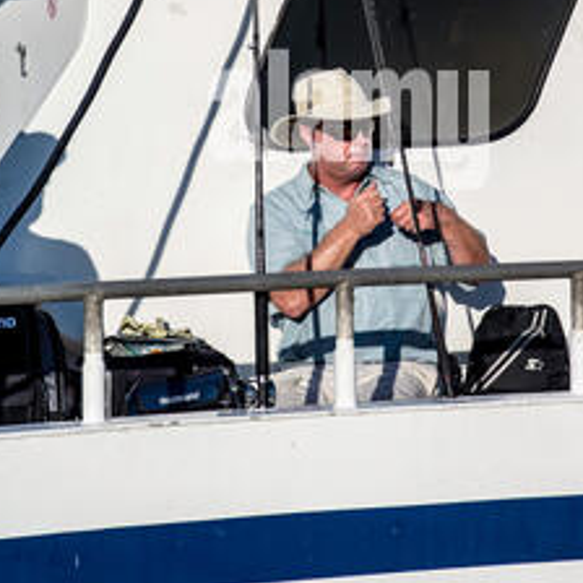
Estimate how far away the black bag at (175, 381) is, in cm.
933.6
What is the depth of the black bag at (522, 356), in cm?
948.4
